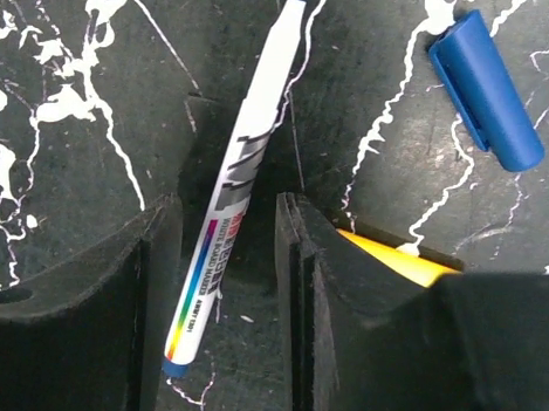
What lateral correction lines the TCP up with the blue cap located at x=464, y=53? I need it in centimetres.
right by 5.8 cm
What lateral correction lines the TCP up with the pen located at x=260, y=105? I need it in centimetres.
right by 1.0 cm
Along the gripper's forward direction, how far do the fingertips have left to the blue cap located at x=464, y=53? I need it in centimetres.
1.1 cm
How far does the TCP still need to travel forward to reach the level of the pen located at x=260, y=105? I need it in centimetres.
1.4 cm
